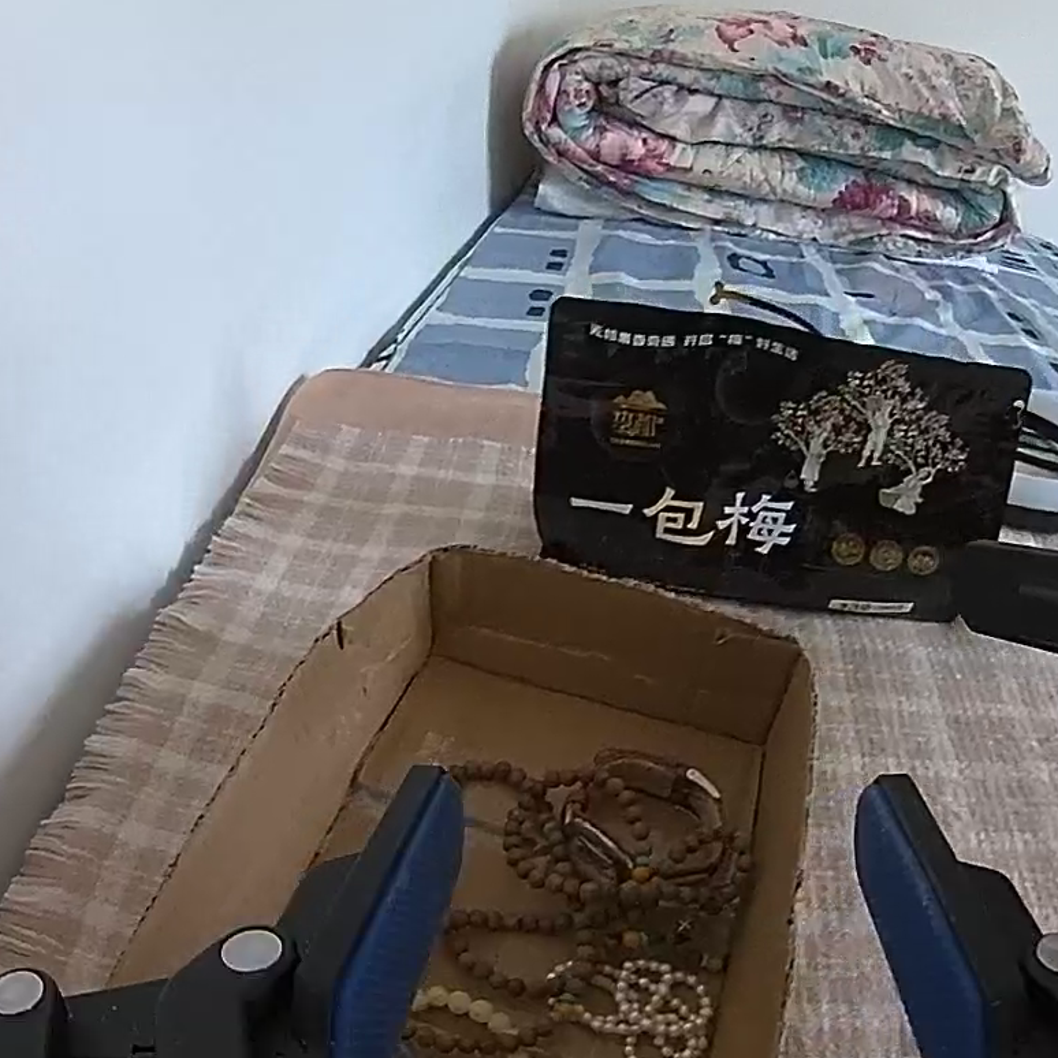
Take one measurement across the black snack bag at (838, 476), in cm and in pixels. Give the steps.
True size ≈ 23.5 cm
Edges: (540, 419), (1002, 508)
Size in pixels = √((1002 - 540)² + (508 - 419)²) = 470 px
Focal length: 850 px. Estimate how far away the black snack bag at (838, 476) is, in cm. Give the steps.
Distance from the camera = focal length · true size / size in pixels = 850 · 23.5 / 470 = 42.5 cm
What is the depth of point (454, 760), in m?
0.33
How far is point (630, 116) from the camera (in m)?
1.01
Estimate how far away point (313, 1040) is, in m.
0.07
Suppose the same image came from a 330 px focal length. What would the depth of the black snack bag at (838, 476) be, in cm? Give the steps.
Distance from the camera = focal length · true size / size in pixels = 330 · 23.5 / 470 = 16.5 cm
